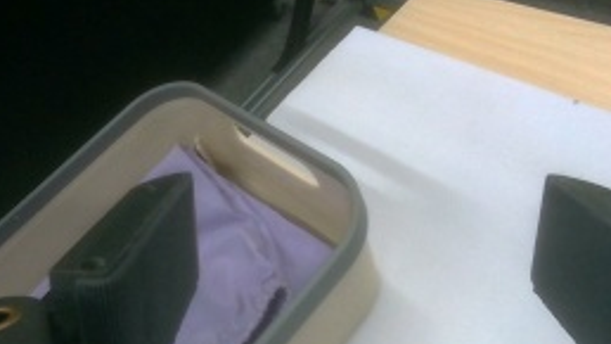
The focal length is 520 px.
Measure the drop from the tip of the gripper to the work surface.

Approx. 20 centimeters

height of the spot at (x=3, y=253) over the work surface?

Approx. 8 centimeters

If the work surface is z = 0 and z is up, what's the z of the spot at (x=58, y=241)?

Approx. 6 centimeters

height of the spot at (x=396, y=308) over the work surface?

Approx. 0 centimeters

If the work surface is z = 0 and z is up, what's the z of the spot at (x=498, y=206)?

Approx. 0 centimeters

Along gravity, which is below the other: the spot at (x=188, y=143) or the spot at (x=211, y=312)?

The spot at (x=211, y=312)

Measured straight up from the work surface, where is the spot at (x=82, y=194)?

Approx. 7 centimeters

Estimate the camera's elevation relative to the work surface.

Approx. 29 centimeters

